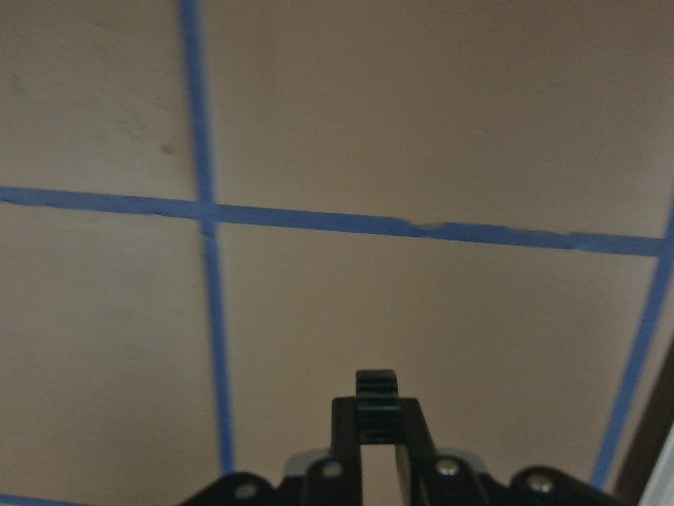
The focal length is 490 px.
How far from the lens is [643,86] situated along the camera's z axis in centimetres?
22.6

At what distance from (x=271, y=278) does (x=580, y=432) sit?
0.698ft

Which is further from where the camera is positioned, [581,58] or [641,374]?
[641,374]

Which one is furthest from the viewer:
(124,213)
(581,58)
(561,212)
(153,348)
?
(153,348)

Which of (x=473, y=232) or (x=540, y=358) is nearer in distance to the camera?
(x=473, y=232)

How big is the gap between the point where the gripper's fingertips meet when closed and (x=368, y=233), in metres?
0.124

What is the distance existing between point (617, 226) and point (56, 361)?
343mm

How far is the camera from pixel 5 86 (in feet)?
0.823

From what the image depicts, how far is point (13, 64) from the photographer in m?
0.246

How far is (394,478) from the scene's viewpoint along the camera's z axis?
1.083ft

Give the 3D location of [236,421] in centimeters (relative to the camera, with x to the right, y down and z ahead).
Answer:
(-6.7, 11.0, 32.2)

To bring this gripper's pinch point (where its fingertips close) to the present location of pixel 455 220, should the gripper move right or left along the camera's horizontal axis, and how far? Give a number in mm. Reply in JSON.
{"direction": "right", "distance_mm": 49}

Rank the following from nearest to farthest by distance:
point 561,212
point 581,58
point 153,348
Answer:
point 581,58 → point 561,212 → point 153,348

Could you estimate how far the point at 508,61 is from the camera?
0.743ft

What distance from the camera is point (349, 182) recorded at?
0.835 feet

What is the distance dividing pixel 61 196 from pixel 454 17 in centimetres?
22.5

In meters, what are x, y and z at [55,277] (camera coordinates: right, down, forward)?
(-0.169, 0.015, 0.292)

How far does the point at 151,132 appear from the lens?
253 millimetres

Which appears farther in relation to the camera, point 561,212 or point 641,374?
point 641,374

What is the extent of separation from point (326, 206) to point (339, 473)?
16.7 cm

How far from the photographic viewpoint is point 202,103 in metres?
0.246

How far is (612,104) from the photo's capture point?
23.0 cm

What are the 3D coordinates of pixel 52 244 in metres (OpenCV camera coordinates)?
(-0.166, -0.005, 0.283)

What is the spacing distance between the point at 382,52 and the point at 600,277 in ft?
0.540

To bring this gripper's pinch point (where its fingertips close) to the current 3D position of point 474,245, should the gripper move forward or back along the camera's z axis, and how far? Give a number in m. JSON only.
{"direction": "forward", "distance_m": 0.102}

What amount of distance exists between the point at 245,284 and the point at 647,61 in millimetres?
229

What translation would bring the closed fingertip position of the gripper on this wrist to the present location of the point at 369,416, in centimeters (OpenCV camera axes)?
(-0.3, -0.9, -1.5)
